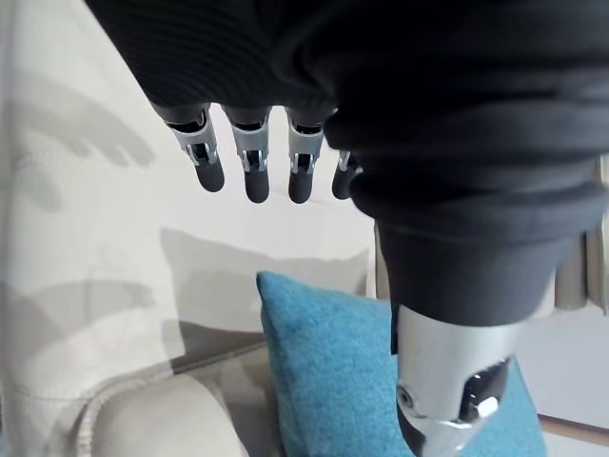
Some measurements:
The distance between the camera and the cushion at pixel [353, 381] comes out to 208 millimeters.
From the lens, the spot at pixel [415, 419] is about 83 millimeters away.
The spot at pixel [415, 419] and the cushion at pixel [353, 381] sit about 136 millimeters from each other.
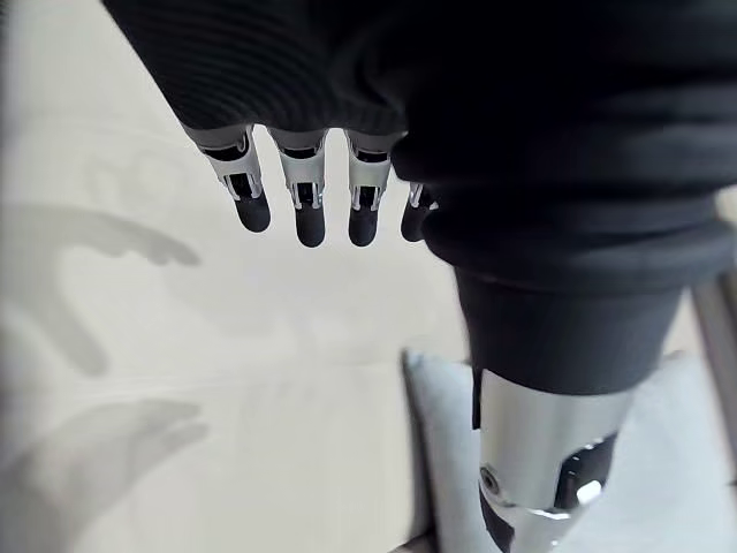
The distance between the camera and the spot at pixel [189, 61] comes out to 67 millimeters.
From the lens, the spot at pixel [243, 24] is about 60 millimeters away.
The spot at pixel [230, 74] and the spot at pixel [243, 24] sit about 13 millimeters from each other.
